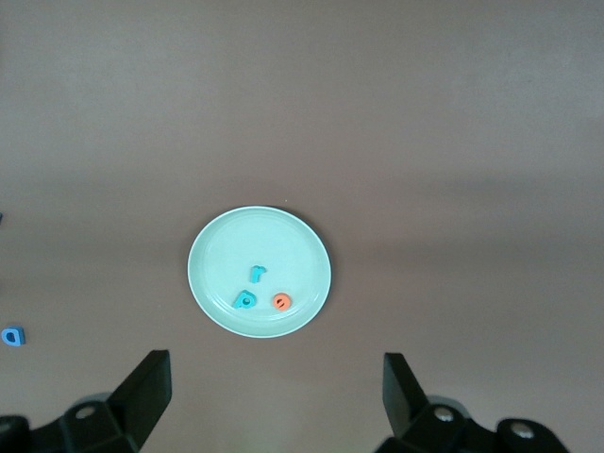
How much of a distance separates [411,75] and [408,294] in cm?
29.6

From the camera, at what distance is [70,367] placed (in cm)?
59.3

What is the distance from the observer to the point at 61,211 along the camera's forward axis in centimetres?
51.3

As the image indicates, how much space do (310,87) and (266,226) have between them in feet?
0.614

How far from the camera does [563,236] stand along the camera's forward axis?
492 mm

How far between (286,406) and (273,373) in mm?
68

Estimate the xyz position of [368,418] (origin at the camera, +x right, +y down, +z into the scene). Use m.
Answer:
(0.105, 0.314, 0.597)

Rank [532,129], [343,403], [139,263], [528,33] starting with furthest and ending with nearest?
[343,403], [139,263], [532,129], [528,33]

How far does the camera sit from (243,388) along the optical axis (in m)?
0.590

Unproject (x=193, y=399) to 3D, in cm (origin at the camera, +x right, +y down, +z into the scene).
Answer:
(-18.3, 28.5, 60.2)

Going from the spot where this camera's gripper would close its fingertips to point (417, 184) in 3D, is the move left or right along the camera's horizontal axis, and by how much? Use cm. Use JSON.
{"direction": "right", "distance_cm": 16.0}

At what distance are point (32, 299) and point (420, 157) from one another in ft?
2.001

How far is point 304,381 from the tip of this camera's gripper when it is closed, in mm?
456

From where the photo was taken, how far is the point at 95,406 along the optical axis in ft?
0.359

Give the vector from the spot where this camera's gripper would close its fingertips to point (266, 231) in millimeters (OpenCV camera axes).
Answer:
(-41, -55, 337)

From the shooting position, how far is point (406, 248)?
0.506 m

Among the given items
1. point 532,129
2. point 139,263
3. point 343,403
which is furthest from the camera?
point 343,403

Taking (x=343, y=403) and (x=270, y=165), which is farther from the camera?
(x=343, y=403)

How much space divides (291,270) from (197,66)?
29.1cm

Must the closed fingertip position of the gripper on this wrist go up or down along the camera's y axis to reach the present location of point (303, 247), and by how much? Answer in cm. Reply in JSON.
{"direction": "up", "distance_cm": 3.2}

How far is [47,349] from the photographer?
0.584m

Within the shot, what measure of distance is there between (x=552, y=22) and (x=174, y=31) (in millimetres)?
446

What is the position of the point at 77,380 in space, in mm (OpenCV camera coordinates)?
(-377, 254, 601)

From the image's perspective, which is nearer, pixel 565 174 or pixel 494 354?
pixel 565 174

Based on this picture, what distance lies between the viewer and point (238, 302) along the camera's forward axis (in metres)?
0.528

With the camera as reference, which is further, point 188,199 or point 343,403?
point 343,403

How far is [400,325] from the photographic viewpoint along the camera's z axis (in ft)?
1.775
